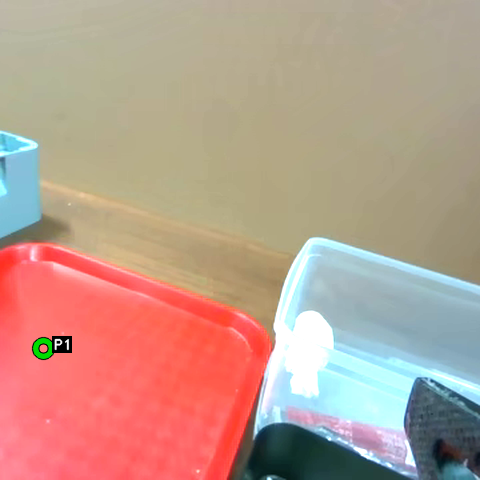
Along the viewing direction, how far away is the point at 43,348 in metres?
Approximately 0.36m
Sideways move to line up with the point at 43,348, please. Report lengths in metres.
Left by 0.13m
